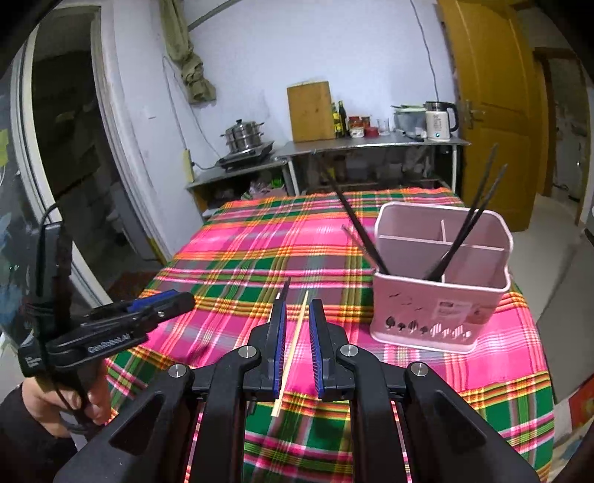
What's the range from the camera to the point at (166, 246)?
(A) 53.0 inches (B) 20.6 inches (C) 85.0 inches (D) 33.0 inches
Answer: (A)
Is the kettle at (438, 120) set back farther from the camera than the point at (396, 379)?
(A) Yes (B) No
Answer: (A)
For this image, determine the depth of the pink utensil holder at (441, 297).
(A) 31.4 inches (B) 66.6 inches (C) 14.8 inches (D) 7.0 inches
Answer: (D)
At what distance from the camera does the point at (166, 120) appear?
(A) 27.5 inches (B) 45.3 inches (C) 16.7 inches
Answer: (B)
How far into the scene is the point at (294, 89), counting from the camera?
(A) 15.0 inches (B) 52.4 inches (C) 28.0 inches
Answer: (B)
